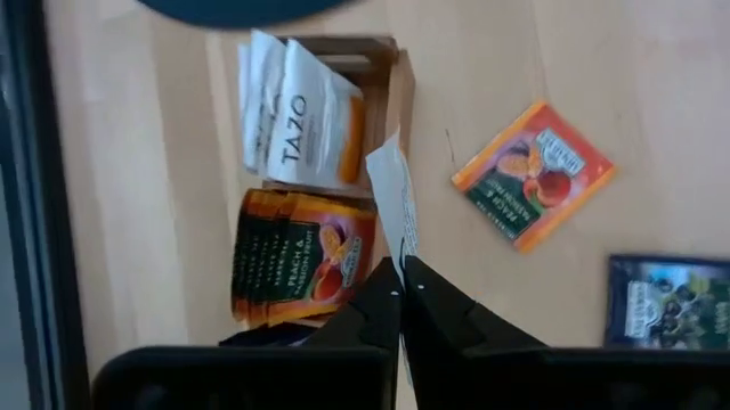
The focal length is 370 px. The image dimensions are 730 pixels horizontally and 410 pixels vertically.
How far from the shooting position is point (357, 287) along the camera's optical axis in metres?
0.23

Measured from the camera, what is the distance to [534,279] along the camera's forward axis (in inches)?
9.03

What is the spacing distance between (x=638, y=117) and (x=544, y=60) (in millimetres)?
65

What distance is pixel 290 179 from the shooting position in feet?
0.60

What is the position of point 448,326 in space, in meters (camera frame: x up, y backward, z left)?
(-0.021, -0.066, -0.014)

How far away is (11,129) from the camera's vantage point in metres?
0.30

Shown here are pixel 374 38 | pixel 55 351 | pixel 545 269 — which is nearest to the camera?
pixel 374 38

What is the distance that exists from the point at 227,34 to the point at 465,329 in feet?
0.95

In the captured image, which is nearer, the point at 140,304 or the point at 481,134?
the point at 481,134

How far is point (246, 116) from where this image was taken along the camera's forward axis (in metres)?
0.18

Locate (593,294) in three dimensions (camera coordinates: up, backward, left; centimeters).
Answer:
(-5.2, -22.2, -13.7)

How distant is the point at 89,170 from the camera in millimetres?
300

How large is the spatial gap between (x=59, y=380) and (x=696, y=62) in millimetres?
484

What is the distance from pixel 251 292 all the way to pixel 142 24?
0.25 meters

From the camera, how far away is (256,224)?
0.598ft

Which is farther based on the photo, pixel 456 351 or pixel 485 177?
pixel 485 177

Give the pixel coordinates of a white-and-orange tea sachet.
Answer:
[390, 197]

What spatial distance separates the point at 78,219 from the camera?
0.988 ft

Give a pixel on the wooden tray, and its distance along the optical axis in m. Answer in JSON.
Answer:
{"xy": [382, 62], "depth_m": 0.204}
